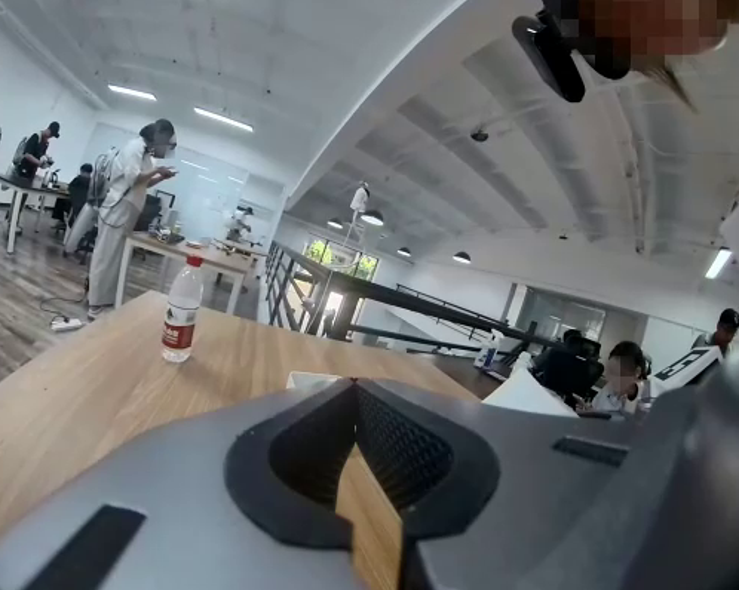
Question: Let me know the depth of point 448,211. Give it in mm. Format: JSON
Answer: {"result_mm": 5639}

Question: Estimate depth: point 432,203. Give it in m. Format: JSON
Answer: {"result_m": 5.486}

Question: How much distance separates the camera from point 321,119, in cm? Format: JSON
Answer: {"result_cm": 355.8}

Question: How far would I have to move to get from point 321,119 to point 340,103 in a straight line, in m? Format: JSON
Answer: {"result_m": 0.753}

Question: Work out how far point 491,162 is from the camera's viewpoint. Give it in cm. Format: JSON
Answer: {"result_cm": 333.1}

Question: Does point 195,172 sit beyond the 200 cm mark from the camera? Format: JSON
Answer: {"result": true}

